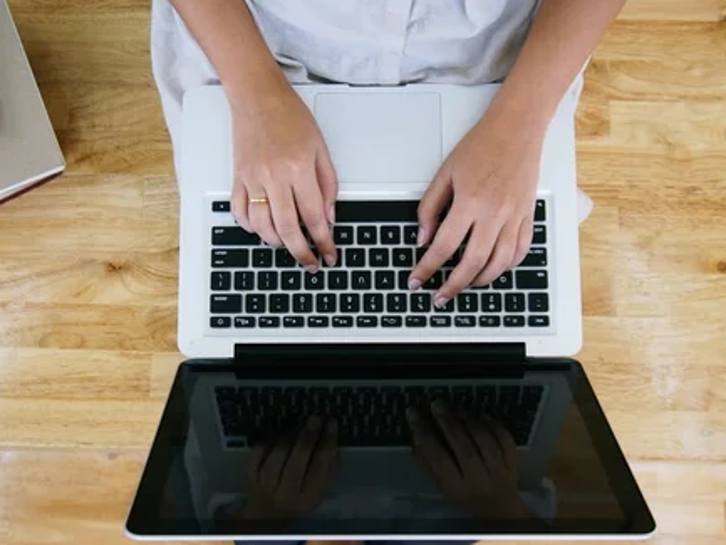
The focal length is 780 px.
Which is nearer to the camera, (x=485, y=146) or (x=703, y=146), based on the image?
(x=485, y=146)

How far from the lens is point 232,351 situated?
29.1 inches

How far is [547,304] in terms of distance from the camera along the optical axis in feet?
2.47

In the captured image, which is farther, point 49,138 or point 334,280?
point 49,138

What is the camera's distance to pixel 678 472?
1.23 meters

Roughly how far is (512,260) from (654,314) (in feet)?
2.07

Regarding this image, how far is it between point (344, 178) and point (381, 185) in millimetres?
37

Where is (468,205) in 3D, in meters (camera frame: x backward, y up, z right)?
(-0.70, 0.06, 0.09)

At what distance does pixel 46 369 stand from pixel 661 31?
3.81ft

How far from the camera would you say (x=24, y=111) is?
1167 mm

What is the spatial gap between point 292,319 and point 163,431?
0.16 m

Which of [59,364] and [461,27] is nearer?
[461,27]

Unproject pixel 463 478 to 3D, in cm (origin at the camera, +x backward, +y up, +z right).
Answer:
(-67, -17, 8)

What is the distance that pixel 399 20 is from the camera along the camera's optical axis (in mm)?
716

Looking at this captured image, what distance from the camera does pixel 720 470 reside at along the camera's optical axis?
4.03ft

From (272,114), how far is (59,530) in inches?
32.7

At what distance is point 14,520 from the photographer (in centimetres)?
120

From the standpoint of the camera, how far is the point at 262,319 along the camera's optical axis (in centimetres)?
75

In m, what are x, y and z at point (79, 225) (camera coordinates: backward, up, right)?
(-1.25, 0.08, -0.46)

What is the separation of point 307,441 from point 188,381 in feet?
0.41

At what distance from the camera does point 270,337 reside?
0.74 m
